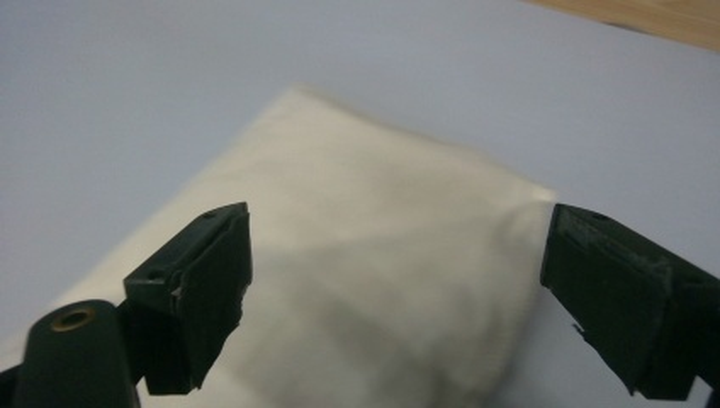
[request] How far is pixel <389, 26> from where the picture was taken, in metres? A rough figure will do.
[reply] Its depth is about 0.24 metres.
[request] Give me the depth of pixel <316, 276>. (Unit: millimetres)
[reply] 153 millimetres.
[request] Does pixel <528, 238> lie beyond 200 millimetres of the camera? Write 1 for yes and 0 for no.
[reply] 0
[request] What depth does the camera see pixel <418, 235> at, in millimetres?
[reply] Pixel <418, 235> sits about 158 millimetres away.
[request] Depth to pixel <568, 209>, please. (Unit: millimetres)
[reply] 86 millimetres or so.
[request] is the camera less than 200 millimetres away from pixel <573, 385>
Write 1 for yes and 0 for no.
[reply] 1
